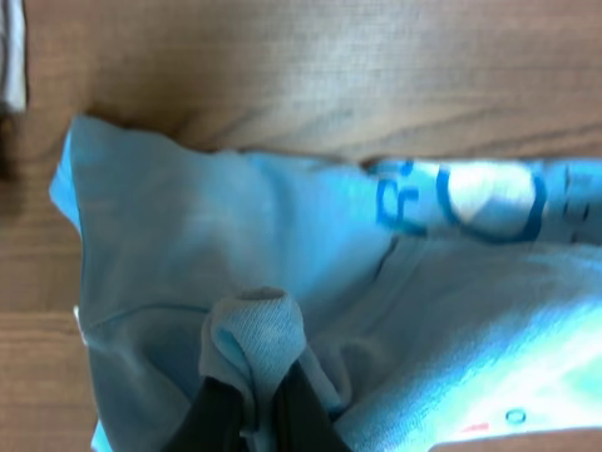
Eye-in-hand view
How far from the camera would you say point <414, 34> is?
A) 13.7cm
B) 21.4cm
B
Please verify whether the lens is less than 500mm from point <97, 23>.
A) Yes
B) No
A
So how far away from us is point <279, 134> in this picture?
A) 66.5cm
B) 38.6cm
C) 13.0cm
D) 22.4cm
D
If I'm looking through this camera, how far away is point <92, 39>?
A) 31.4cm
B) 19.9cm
B
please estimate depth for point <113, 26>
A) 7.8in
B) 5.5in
A
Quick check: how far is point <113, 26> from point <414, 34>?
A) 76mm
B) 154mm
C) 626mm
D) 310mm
B
